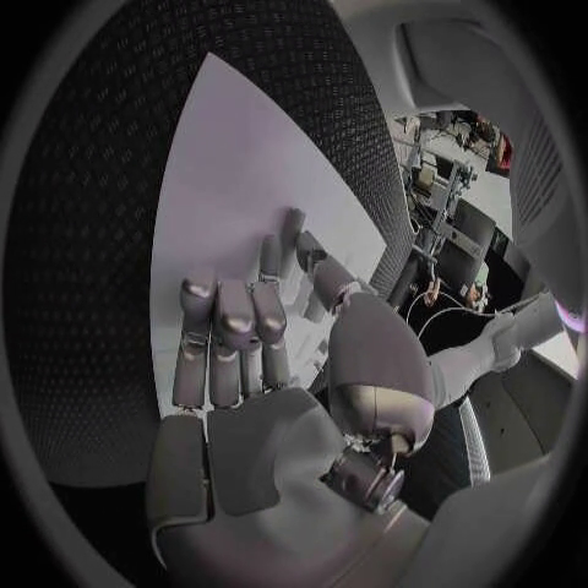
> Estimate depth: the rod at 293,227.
around 0.142 m
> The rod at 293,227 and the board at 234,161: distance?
around 0.068 m
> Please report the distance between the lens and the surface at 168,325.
around 0.109 m
